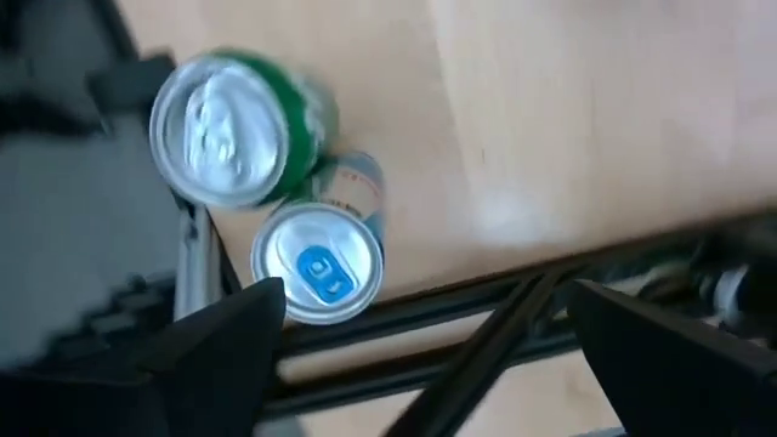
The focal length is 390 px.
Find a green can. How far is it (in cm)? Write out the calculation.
Position in the image: (244, 123)
Edges: (209, 204), (269, 61)
Apparent span = sqrt((269 - 209)**2 + (204 - 61)**2) = 155 px
Physical span ~ 6.0 cm
Depth = focal length * physical span / apparent span = 390 * 6.0 / 155 = 15.1 cm
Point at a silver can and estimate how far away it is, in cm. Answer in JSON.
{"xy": [317, 249], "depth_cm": 15.2}
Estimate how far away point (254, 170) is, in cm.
15.0
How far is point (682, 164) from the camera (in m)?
0.277
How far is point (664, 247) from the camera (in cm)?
26.7
